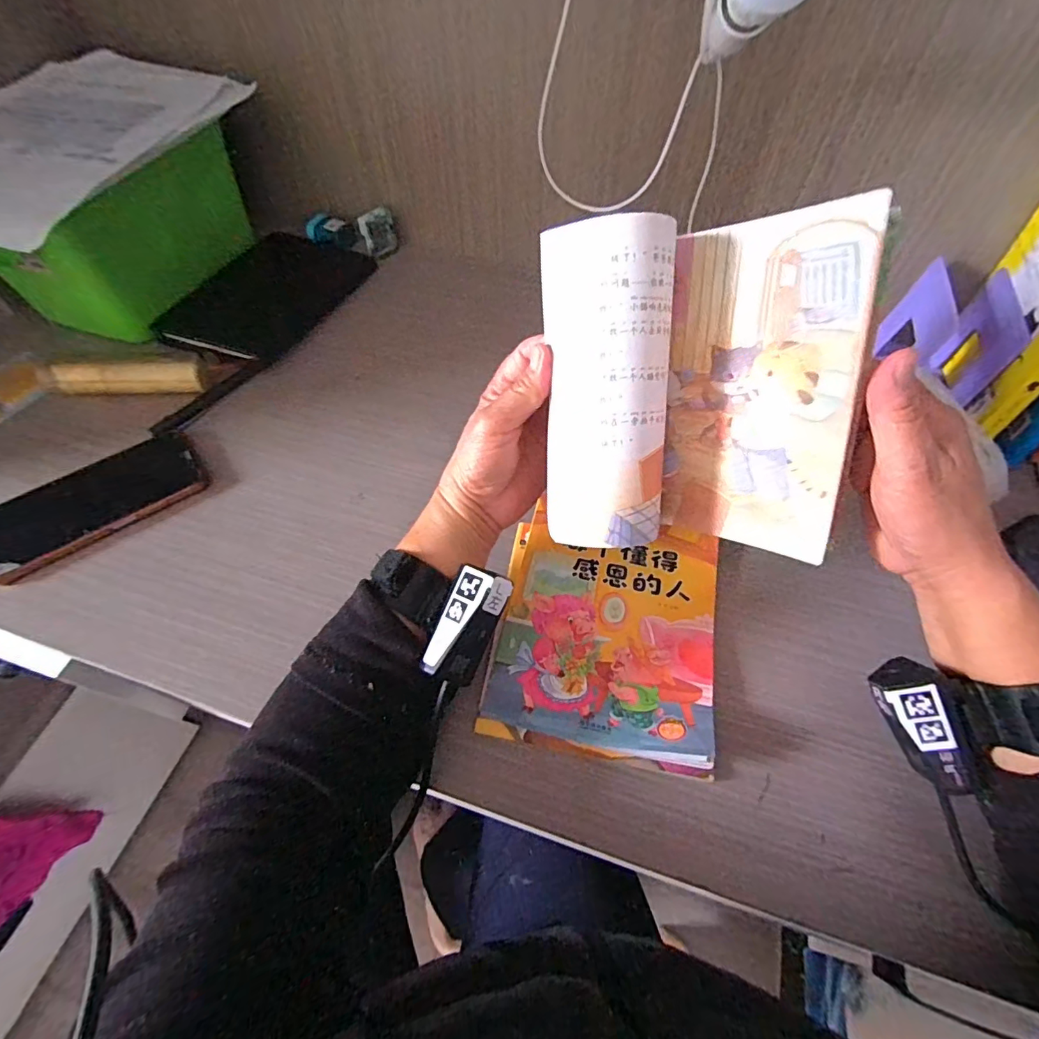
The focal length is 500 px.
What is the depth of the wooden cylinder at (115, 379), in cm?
48.5
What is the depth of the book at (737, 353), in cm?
30.3
